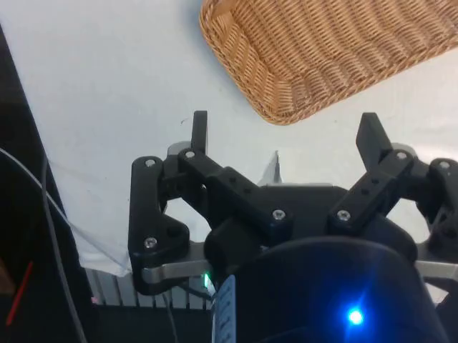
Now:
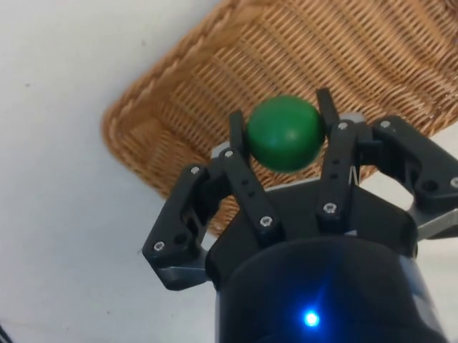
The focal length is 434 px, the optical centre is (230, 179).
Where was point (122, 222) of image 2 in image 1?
[176, 94]
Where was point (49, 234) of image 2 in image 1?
[116, 94]
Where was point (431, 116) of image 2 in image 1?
[427, 46]
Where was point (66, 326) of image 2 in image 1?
[104, 176]
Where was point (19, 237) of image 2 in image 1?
[90, 92]
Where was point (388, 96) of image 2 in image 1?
[401, 28]
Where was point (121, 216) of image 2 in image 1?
[176, 89]
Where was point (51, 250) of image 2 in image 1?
[113, 108]
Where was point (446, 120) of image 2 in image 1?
[436, 51]
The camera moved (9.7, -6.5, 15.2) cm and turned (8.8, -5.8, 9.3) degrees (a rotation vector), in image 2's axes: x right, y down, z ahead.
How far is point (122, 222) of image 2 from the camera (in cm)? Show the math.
Match in image 1: (176, 94)
Lens distortion: small
Corrected for the turn = (176, 94) rotated by (-8.8, 5.8, -9.3) degrees = (213, 168)
Shift in x = 213 - 122 = 91 px
Pixels from centre = 213 - 230 = -17 px
Depth = (focal length · move right - pixels from centre · move ahead) / shift = (434 · 9.7 - (-17) · 15.2) / 91 = (4209.8 - (-258.4)) / 91 = 4468.2 / 91 = 49.1 cm
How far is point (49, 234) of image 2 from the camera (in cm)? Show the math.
Match in image 1: (116, 94)
Lens distortion: small
Corrected for the turn = (116, 94) rotated by (-8.8, 5.8, -9.3) degrees = (157, 178)
Shift in x = 157 - 49 = 108 px
Pixels from centre = 157 - 230 = -73 px
Depth = (focal length · move right - pixels from centre · move ahead) / shift = (434 · 9.7 - (-73) · 15.2) / 108 = (4209.8 - (-1109.6)) / 108 = 5319.4 / 108 = 49.3 cm
